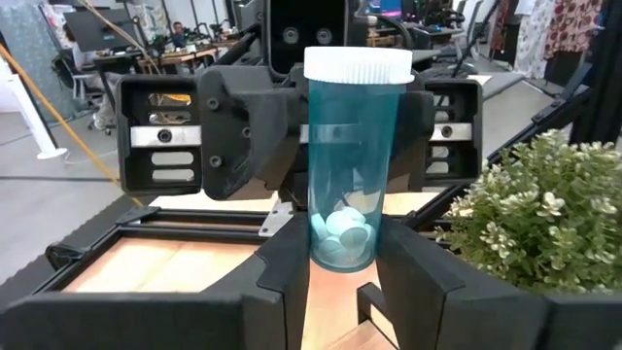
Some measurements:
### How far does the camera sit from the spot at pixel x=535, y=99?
364 centimetres

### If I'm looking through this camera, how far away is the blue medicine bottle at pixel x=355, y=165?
9 centimetres

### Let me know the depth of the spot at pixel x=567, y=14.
365 centimetres

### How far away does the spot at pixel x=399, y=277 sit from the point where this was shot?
8 centimetres

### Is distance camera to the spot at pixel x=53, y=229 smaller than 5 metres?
yes

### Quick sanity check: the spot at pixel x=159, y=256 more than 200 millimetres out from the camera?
yes

